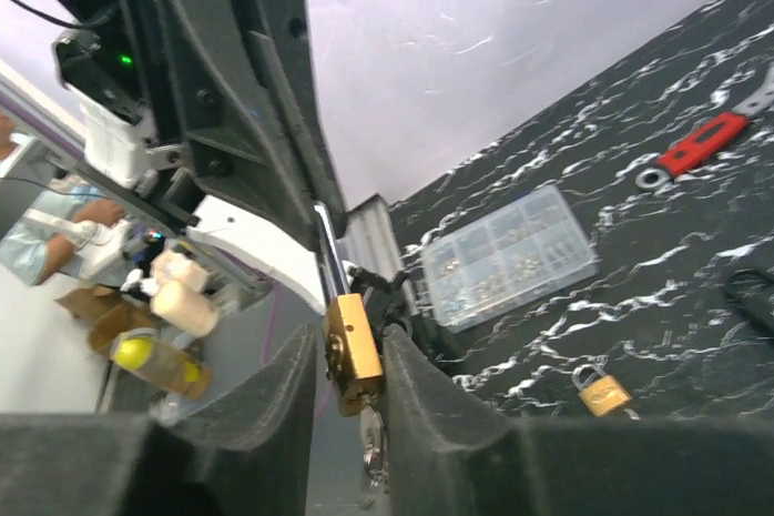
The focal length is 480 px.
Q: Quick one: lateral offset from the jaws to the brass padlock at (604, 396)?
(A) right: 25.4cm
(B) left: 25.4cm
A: A
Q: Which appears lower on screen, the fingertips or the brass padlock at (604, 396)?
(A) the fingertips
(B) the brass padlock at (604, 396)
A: B
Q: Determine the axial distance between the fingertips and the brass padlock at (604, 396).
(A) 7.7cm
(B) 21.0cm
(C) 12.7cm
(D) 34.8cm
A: C
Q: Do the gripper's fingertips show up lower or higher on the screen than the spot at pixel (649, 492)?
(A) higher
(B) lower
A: A
